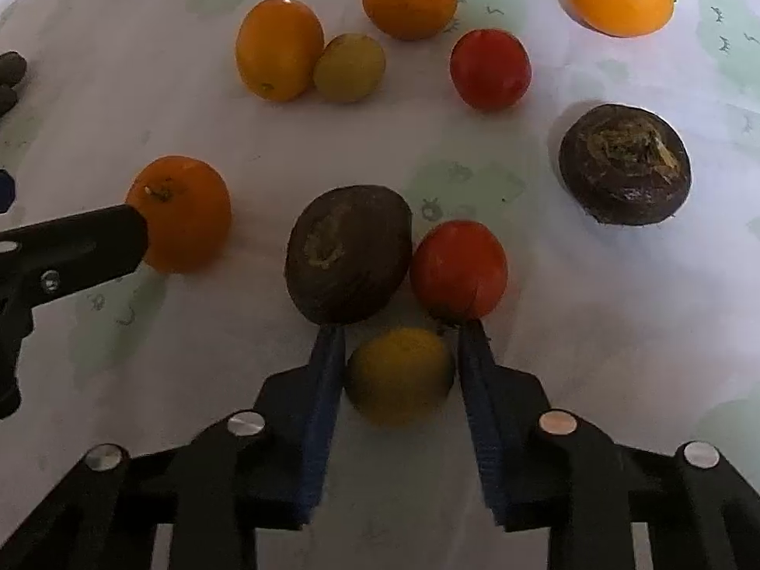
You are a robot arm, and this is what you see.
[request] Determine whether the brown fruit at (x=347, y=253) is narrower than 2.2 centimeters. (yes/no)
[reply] No.
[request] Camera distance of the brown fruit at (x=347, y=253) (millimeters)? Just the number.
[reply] 122
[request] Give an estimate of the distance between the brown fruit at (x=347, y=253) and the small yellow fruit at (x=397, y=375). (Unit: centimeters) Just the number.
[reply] 3.4
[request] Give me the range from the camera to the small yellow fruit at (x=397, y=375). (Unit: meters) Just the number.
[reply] 0.109
